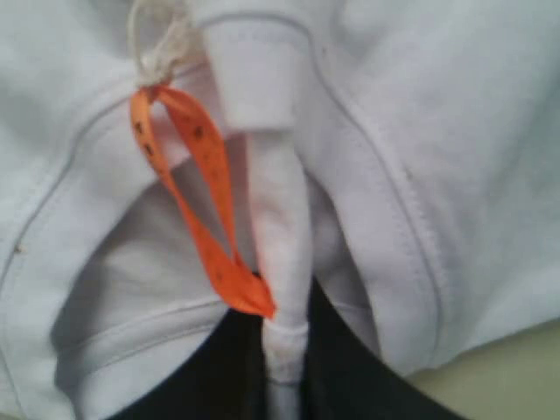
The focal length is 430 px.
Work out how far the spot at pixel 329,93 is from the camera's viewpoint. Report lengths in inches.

That's 4.0 inches.

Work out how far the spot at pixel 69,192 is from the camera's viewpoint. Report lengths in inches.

That's 4.4 inches.

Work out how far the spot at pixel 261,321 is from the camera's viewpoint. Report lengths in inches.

That's 3.5 inches.

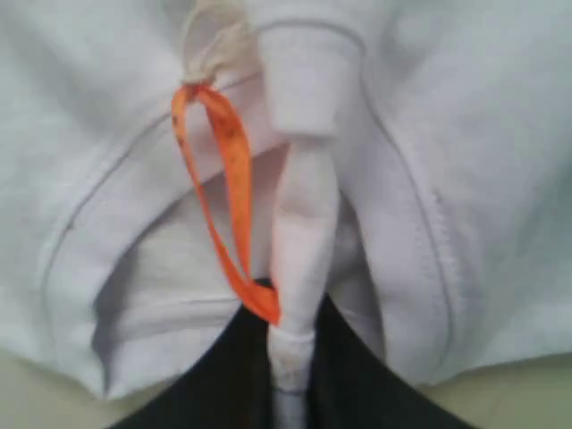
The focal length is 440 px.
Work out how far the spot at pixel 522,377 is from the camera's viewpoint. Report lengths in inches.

That's 5.6 inches.

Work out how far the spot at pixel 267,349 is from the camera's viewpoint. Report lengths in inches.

That's 3.2 inches.

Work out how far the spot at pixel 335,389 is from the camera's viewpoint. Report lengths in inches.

That's 2.7 inches.

